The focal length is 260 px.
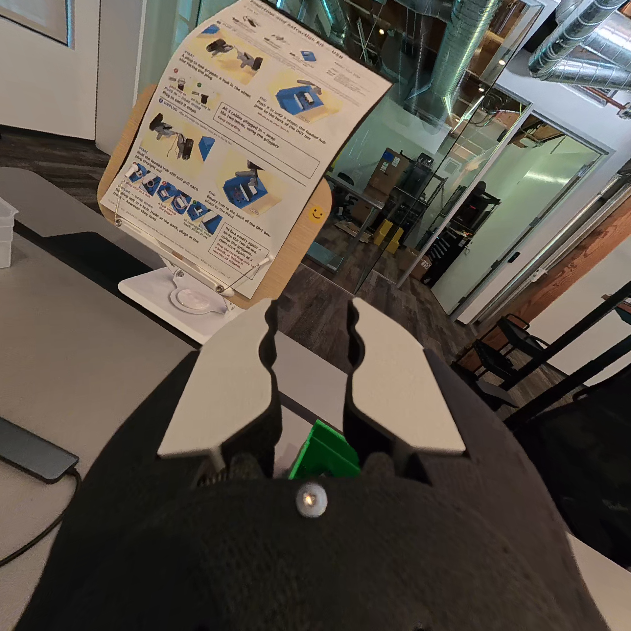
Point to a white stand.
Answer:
(191, 300)

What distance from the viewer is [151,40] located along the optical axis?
2.52 meters

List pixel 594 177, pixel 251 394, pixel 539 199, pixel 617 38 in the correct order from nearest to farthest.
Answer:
pixel 251 394 < pixel 617 38 < pixel 594 177 < pixel 539 199

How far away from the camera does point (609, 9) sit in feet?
5.50

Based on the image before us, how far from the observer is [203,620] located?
3.7cm

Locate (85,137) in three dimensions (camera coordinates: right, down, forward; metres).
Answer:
(-2.343, -1.813, 2.702)

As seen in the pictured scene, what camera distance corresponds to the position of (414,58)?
4.50 meters

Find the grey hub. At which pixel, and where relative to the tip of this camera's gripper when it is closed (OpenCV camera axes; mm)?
(34, 454), offset (-286, 148, 125)

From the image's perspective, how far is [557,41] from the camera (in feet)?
6.62

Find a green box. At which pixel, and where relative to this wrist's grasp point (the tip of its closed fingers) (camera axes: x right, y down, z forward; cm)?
(324, 454), offset (1.3, 19.3, 21.0)

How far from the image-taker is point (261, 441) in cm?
7.2

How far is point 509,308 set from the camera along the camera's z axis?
251.7 centimetres

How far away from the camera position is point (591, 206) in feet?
11.02

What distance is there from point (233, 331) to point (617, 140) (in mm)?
4448

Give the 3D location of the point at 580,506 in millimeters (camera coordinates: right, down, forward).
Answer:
(956, 689, 955)

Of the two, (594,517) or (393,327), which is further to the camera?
(594,517)

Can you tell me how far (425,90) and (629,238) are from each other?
403.9 centimetres

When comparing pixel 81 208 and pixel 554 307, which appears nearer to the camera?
pixel 81 208

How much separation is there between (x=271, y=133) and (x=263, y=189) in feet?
0.26

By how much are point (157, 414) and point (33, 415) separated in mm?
366
